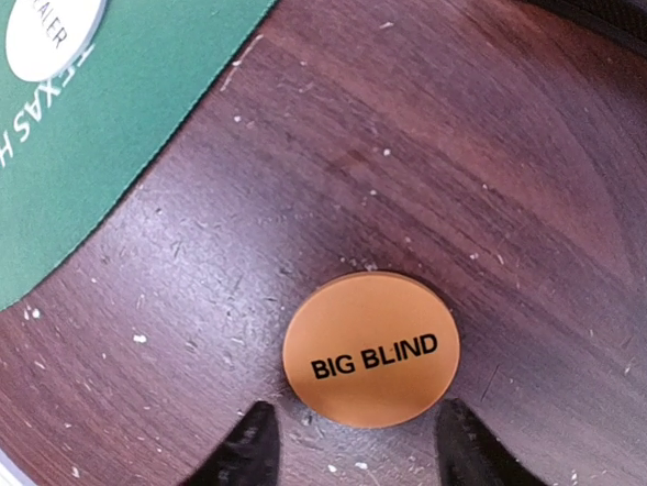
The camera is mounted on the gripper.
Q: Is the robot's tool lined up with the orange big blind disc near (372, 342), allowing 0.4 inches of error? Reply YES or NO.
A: NO
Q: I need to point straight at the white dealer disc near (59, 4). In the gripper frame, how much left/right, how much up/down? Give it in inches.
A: left: 3.8 inches, up: 4.7 inches
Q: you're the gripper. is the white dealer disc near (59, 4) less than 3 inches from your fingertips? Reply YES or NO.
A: NO
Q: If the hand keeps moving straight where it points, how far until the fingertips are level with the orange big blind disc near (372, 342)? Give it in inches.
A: 0.4 inches
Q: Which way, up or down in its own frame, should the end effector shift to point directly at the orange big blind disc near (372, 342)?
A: up
